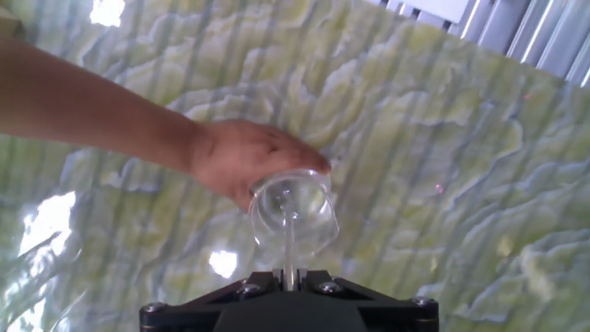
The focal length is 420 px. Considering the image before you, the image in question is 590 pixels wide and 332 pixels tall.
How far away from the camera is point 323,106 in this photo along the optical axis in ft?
1.755

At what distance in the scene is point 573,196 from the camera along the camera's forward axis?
1.785 feet

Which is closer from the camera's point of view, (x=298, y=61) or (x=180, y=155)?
(x=180, y=155)

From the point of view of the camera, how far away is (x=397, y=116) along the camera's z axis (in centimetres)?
53.3

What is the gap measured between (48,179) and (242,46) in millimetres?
327

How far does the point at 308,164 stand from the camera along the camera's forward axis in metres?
0.471

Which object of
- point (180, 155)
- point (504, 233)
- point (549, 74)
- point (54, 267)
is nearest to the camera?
point (180, 155)

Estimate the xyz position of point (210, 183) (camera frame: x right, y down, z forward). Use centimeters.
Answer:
(-9.7, 2.4, 46.6)

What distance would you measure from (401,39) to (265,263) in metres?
0.349

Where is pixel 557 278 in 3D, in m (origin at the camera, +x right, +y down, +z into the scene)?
(0.354, 0.158, 0.570)

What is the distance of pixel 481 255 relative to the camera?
1.864ft

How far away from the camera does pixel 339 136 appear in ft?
1.780

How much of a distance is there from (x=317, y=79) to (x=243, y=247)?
0.252 m

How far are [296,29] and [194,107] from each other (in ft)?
0.537

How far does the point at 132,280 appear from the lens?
604 mm

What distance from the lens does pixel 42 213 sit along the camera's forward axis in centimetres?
58.8

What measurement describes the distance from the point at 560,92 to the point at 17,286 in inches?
31.11

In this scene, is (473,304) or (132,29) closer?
(132,29)

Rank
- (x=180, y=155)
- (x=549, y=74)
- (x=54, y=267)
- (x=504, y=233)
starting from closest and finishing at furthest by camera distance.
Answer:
(x=180, y=155) < (x=549, y=74) < (x=504, y=233) < (x=54, y=267)

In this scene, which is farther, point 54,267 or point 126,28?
point 54,267

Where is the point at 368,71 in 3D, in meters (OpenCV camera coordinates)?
(0.088, -0.114, 0.522)

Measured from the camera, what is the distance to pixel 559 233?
556 millimetres

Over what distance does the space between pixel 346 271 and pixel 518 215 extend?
0.789ft
